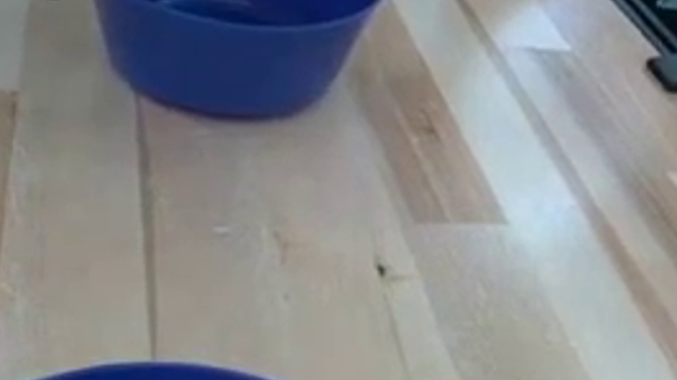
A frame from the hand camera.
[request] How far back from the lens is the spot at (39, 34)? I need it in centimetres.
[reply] 35.6 cm
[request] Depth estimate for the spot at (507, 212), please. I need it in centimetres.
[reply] 31.8 cm
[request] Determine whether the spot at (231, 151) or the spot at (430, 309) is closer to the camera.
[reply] the spot at (430, 309)
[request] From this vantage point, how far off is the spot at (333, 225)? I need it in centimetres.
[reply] 29.2 cm
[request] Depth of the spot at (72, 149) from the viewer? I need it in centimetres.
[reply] 29.7 cm
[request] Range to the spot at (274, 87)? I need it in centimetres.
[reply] 31.2 cm
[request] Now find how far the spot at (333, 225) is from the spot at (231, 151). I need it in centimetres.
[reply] 5.2 cm
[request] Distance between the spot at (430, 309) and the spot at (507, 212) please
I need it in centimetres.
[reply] 6.8 cm
